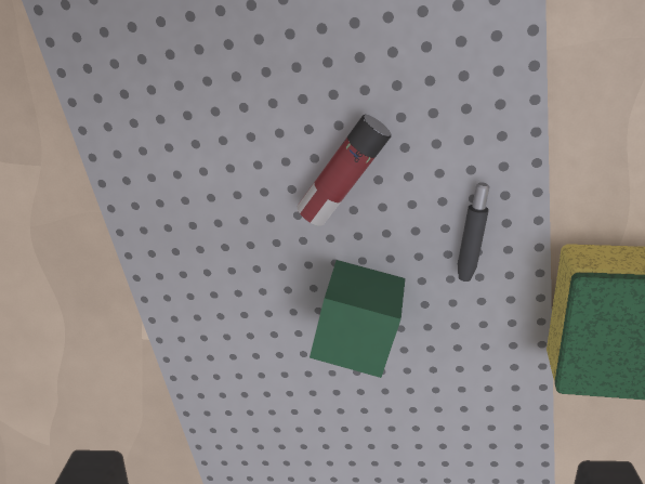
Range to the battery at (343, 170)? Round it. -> The camera is 25cm from the battery at (343, 170).
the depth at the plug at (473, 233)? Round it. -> I'd say 25cm.
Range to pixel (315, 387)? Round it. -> Roughly 32cm.
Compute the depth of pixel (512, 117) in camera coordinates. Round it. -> Roughly 24cm.
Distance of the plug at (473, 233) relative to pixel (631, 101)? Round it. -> Somewhere around 8cm.
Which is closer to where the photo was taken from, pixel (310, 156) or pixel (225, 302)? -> Pixel (310, 156) is closer.
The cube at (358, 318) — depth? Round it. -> The depth is 25cm.
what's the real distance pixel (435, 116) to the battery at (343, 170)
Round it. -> Around 4cm.
